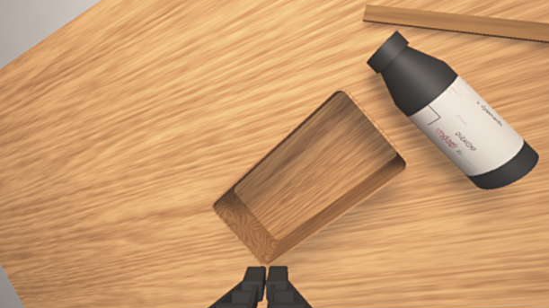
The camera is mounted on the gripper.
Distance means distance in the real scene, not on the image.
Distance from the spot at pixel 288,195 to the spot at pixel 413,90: 0.151m
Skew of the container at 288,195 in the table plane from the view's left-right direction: 44°
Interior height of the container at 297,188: 0.044m
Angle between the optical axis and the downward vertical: 22°
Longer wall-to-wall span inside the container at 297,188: 0.159m
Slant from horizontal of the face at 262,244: 90°
